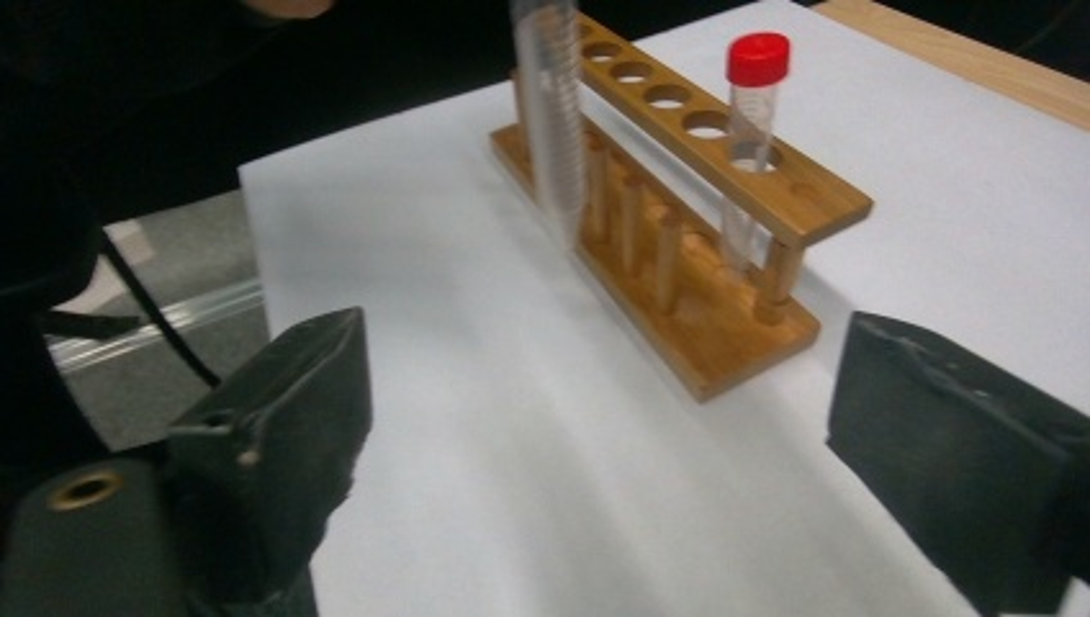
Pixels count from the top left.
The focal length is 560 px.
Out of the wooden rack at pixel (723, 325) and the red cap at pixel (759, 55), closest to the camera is the red cap.
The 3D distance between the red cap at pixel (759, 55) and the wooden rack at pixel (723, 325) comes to 11.9 centimetres.
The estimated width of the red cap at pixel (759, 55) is 1.9 centimetres.
